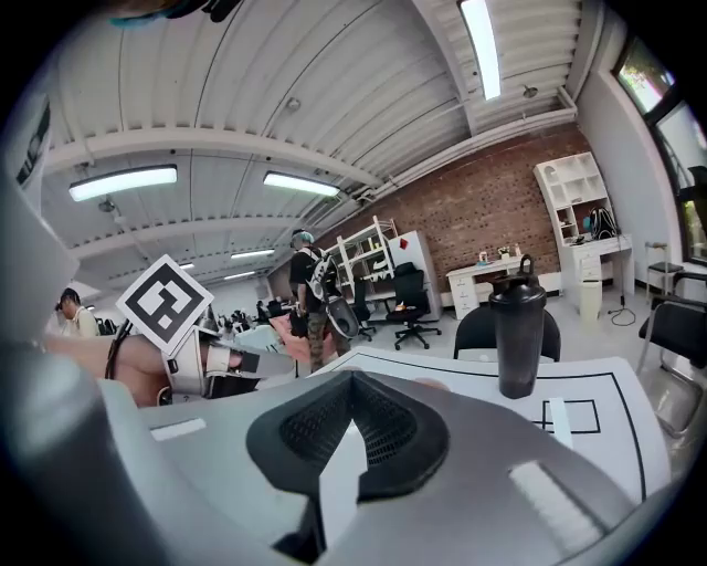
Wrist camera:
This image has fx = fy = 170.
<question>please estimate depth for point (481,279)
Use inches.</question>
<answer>I'd say 92.1 inches.</answer>
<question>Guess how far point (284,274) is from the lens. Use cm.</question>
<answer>Somewhere near 541.9 centimetres.</answer>
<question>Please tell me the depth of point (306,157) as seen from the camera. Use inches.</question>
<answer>I'd estimate 69.4 inches.</answer>
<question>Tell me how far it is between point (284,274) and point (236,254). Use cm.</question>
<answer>It comes to 178.7 centimetres.</answer>
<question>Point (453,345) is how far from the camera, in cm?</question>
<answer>Roughly 173.7 centimetres.</answer>
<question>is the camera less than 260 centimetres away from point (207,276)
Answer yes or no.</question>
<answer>No</answer>
